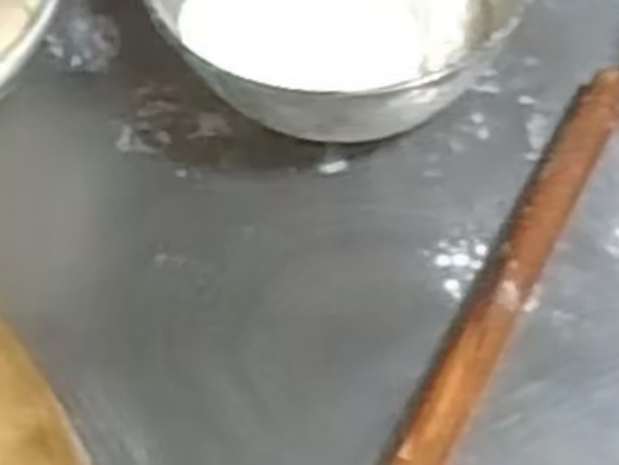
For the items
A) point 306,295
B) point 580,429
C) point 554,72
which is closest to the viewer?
point 580,429

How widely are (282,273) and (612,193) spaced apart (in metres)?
0.183

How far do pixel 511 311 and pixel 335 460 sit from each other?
111 mm

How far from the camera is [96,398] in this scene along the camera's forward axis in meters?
0.606

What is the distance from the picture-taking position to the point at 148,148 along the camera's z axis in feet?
2.252

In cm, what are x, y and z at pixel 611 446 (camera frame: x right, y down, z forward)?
(14.3, 10.1, 57.5)

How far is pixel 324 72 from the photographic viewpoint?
702mm

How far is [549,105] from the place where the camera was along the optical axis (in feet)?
2.260

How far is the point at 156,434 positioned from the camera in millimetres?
598

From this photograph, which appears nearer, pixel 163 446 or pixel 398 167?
pixel 163 446

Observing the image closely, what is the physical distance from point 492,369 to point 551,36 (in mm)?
234

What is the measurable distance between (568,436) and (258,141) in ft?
0.780

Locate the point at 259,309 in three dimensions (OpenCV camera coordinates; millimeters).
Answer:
(-25, 39, 634)

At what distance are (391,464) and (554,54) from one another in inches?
11.02

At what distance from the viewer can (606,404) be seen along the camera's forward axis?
585 millimetres

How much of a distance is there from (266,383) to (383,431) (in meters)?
0.064

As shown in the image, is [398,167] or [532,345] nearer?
[532,345]

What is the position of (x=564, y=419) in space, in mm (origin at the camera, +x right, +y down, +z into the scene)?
(122, 89, 583)

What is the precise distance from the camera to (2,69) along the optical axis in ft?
2.011

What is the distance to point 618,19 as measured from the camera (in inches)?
28.67

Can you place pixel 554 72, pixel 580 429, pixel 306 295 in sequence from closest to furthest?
pixel 580 429 < pixel 306 295 < pixel 554 72

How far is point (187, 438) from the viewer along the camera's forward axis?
59.7cm

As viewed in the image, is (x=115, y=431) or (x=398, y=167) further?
(x=398, y=167)
